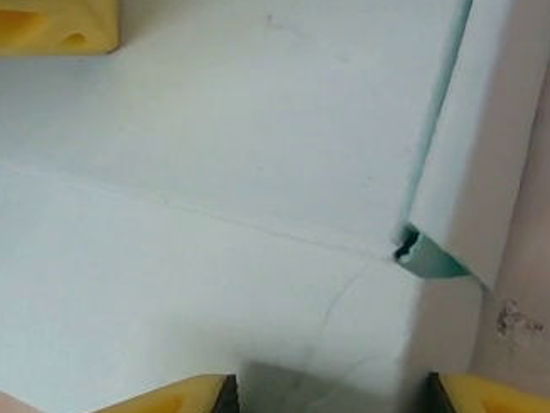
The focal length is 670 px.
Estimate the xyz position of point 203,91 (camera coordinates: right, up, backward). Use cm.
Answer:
(-1.1, 1.8, -10.5)

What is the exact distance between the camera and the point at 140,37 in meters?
0.113

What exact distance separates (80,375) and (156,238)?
0.026 m

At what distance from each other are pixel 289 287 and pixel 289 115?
25 millimetres

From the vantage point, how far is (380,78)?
0.301 feet

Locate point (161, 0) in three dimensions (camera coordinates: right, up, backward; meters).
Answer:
(-0.019, 0.035, -0.113)

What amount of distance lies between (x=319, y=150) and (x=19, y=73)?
0.064m

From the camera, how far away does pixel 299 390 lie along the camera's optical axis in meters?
0.092

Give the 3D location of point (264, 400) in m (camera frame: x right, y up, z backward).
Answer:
(-0.001, -0.027, -0.095)

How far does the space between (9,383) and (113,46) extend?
6.0 cm

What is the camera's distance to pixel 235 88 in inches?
4.03

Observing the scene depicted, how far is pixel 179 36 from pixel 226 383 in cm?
5.6

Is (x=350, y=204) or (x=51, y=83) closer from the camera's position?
(x=350, y=204)

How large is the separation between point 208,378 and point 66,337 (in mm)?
33

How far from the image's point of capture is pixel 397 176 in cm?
8.8

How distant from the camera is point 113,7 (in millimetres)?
107

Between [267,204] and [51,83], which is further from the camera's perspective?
[51,83]

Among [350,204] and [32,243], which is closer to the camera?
[350,204]

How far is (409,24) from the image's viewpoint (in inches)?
3.60

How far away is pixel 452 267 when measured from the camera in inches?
3.67

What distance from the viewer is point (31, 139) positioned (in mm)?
121
